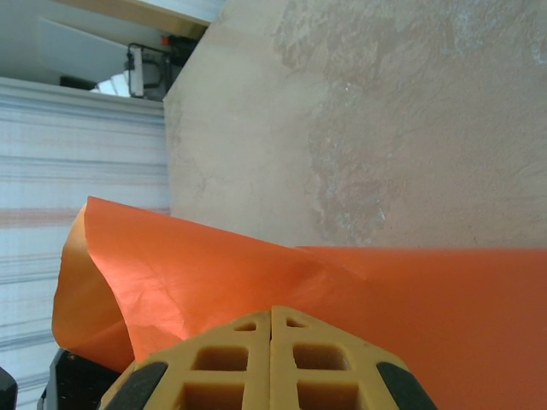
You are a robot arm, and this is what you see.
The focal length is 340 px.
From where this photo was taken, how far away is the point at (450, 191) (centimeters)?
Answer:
Around 22 cm.
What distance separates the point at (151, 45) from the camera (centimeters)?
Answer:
Around 280 cm.
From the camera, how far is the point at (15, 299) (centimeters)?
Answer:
Around 60 cm.
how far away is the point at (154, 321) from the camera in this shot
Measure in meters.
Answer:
Around 0.11 m.
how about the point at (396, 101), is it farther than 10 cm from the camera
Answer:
Yep.
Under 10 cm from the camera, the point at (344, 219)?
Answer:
Nope.
